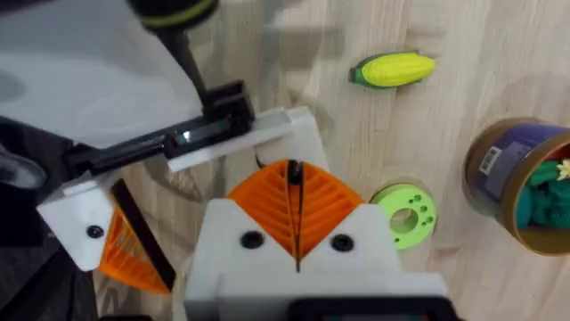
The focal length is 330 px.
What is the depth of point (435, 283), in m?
0.10
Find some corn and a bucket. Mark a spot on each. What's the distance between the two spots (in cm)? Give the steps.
Corn: pixel (393, 69), depth ≈ 34.0 cm
Bucket: pixel (515, 175), depth ≈ 33.2 cm
Difference across the image ≈ 16.4 cm
Depth difference = 34.0 - 33.2 = 0.8 cm
Total distance = √(difference across the image² + depth difference²) = √(16.4² + 0.8²) = 16.4 cm
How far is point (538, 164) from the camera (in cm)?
31.5
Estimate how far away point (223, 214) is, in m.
0.15
